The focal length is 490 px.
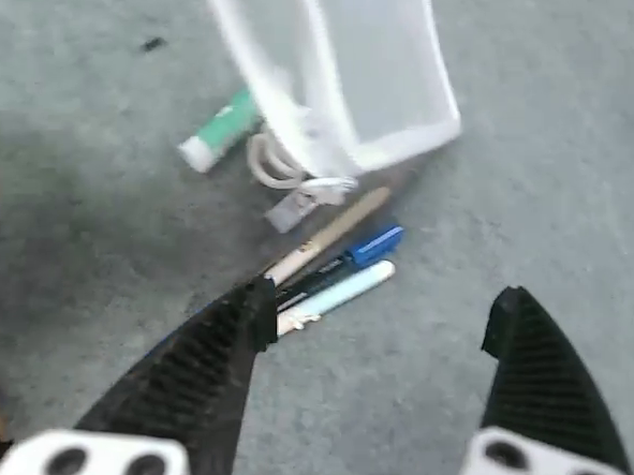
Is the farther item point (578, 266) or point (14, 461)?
point (578, 266)

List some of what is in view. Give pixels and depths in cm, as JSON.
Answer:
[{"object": "blue-capped pen", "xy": [371, 248], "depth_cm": 32.8}, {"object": "pale blue pen", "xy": [345, 287], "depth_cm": 32.1}, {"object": "beige pencil", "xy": [329, 235], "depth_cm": 32.5}]

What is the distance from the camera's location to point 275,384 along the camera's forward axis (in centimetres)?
31.1

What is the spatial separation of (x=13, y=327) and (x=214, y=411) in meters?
0.237

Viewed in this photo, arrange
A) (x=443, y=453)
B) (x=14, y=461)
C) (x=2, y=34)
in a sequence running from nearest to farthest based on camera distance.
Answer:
(x=14, y=461) < (x=2, y=34) < (x=443, y=453)

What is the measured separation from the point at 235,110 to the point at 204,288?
0.363ft

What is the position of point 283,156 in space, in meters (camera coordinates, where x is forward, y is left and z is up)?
(0.315, 0.022, 0.053)

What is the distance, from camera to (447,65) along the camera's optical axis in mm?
358

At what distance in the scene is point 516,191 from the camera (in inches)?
14.61

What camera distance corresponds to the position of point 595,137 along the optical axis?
39.6cm

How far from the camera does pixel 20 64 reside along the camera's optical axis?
0.276 metres

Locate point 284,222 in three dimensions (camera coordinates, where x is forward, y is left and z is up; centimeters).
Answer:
(30.2, 2.0, 0.9)

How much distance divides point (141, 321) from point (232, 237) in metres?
0.073

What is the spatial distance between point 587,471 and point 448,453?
11.98 inches

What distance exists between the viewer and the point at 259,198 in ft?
1.026

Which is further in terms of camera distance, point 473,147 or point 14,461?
point 473,147

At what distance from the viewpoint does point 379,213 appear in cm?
33.7

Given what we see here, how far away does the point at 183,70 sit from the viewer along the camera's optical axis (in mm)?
302
